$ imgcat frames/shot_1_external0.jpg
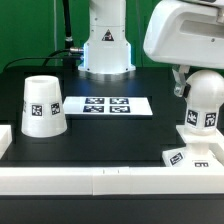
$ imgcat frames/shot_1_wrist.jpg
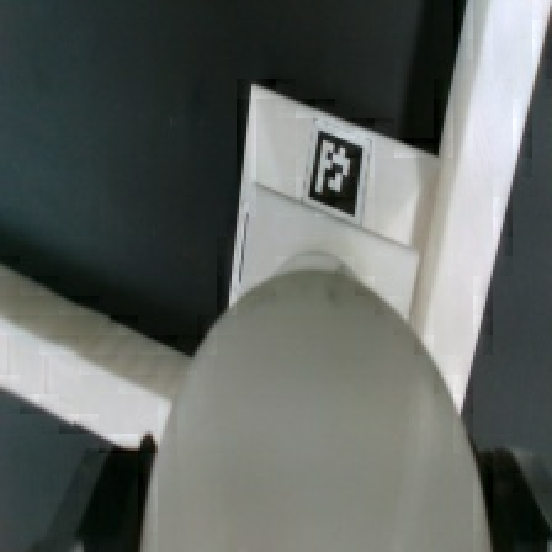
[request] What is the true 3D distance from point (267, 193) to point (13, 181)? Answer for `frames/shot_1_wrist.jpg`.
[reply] 16.4 cm
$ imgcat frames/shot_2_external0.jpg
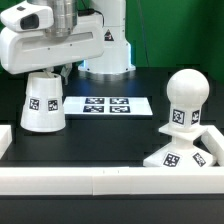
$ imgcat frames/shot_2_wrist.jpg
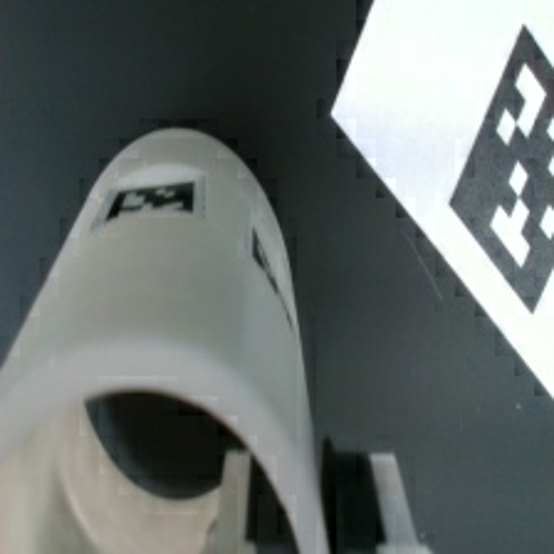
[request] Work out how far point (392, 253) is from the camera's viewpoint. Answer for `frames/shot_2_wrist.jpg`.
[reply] 16.1 cm
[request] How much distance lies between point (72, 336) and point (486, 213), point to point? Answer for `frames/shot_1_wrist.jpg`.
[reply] 19.3 cm
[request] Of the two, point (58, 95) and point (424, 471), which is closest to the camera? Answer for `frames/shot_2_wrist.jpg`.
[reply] Point (58, 95)
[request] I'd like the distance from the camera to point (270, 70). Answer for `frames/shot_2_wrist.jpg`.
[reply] 14.9 cm
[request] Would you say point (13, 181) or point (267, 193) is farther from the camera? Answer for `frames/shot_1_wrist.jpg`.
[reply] Point (13, 181)
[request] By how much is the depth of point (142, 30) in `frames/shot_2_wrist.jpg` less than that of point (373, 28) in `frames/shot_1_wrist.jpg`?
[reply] 3.1 cm
